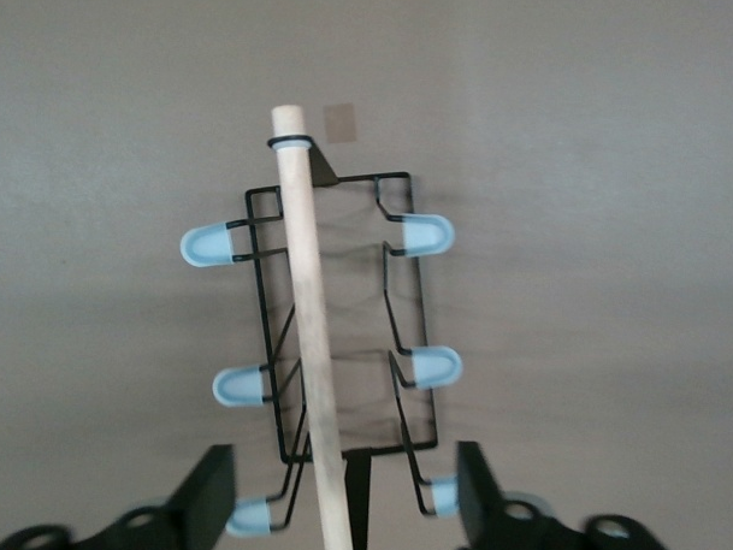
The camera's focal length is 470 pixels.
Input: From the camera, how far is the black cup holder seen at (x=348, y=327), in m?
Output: About 0.385 m.
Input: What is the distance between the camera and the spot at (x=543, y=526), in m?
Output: 0.103 m from the camera.
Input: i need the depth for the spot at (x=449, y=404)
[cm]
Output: 38.9 cm.
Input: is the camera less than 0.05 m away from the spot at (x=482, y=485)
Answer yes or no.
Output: no
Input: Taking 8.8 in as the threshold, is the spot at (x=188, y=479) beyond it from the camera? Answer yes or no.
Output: no
